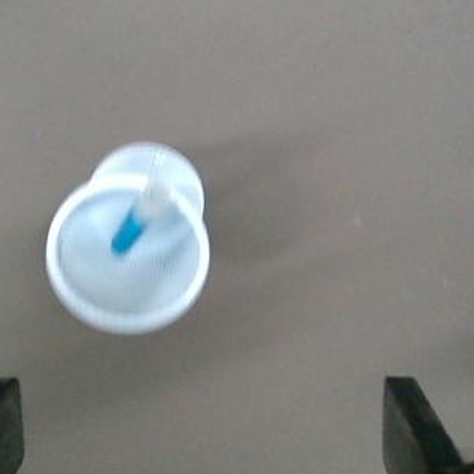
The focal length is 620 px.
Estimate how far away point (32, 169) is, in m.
0.429
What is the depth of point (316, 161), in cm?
44.0
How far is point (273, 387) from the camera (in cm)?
48.2
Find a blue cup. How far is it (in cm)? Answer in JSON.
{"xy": [91, 276], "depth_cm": 39.2}
